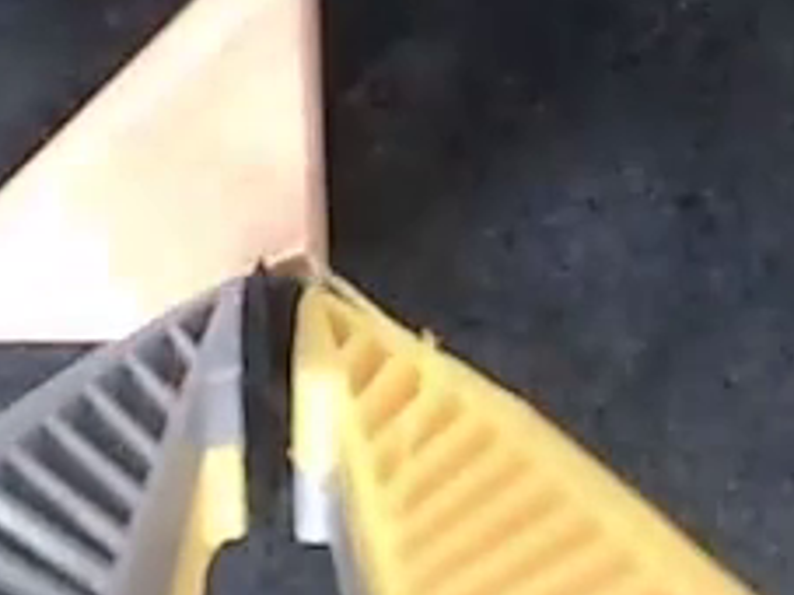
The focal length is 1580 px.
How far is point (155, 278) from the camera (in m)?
0.119
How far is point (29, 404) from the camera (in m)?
0.108
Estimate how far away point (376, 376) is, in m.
0.113
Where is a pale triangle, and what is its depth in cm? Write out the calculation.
Location: (159, 187)
Edge pixels: (88, 105), (247, 267)
Size in pixels = √((247 − 88)² + (267 − 105)²) = 227 px
Physical size ≈ 1.7 cm
Distance = focal length × physical size ÷ size in pixels = 1580 × 1.7 ÷ 227 = 11.8 cm
